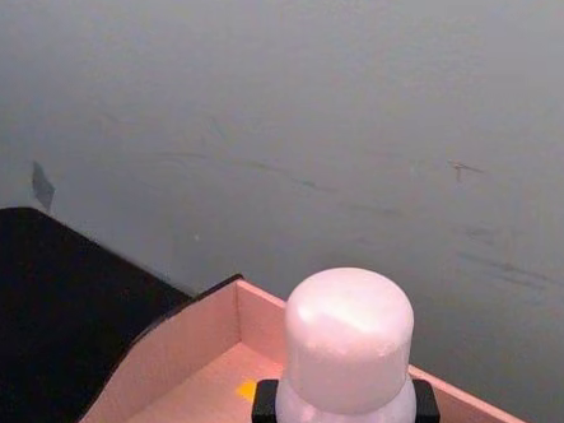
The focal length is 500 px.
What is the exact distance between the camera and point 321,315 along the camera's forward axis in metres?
0.122

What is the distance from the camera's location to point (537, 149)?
0.272 metres

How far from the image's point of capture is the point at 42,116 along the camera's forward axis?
2.175 feet

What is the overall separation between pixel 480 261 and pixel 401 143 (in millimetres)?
94

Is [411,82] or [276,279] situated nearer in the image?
[411,82]

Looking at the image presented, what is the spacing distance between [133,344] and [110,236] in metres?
0.393

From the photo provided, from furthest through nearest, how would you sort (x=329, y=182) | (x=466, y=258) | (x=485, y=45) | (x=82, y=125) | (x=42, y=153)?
(x=42, y=153) > (x=82, y=125) > (x=329, y=182) > (x=466, y=258) > (x=485, y=45)

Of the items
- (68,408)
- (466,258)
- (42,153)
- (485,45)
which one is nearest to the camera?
(485,45)

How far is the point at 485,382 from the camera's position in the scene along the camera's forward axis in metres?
0.351

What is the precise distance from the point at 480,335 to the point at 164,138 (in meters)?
0.342

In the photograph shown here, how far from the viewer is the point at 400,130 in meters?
0.327

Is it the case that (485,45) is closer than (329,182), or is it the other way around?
(485,45)

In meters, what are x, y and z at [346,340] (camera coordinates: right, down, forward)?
(0.016, 0.031, 0.118)

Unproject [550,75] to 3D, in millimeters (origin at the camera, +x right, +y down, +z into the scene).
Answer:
(141, -71, 255)

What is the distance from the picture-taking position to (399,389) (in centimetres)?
13.0

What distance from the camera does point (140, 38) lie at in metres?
0.474

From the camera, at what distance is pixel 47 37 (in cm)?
58.2

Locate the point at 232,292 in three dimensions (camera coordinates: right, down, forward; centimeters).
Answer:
(-3.4, 5.6, 34.9)

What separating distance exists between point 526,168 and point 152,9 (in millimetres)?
337

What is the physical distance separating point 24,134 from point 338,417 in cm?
71.4

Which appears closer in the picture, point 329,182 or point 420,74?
point 420,74

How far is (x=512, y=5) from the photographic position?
0.257 m

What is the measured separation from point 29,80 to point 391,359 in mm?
658
